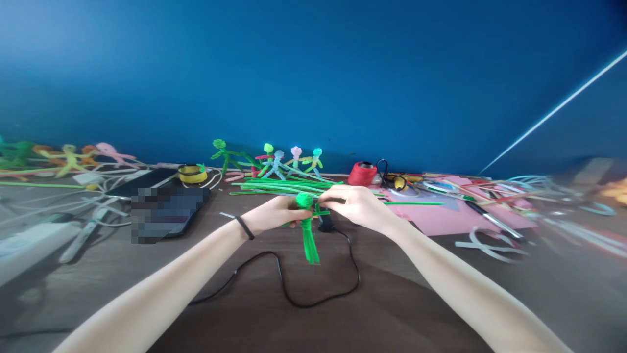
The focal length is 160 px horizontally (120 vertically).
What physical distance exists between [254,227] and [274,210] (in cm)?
3.7

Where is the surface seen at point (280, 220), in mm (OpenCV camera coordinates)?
(-37, 77, 213)

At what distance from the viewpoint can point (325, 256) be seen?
0.275m

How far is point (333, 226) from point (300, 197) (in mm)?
130

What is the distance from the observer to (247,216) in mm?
208

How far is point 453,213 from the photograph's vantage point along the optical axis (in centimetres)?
39.3

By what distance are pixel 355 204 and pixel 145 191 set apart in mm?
507

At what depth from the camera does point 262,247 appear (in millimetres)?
278

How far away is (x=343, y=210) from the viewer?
232 millimetres

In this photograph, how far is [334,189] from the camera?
9.39 inches

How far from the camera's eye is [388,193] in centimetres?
45.8

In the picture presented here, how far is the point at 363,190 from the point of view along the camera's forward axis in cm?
22.4

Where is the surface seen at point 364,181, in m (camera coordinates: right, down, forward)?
(0.162, 0.015, 0.450)

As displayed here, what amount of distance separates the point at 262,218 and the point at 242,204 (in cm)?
19.9

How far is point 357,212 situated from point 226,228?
6.84 inches

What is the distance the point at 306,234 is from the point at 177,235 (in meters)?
0.236

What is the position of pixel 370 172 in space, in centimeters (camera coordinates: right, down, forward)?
(17.3, -2.1, 43.4)

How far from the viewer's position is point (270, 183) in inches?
17.30
